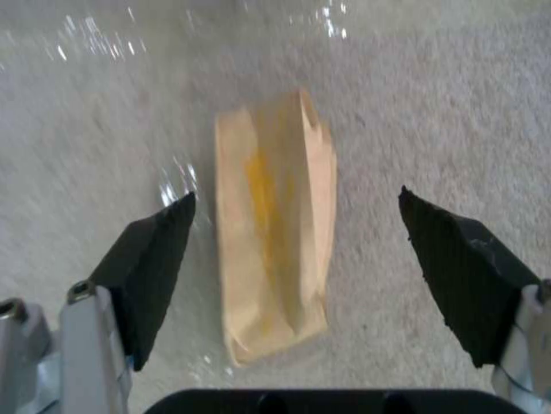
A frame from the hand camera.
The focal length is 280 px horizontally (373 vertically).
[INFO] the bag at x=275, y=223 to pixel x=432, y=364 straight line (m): 0.211
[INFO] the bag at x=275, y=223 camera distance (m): 0.202
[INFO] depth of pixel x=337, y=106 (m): 0.325
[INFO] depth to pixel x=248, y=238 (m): 0.200
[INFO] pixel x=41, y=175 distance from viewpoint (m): 0.242
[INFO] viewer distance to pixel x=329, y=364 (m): 0.261
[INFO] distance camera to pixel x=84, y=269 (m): 0.234
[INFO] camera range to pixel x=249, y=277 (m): 0.195
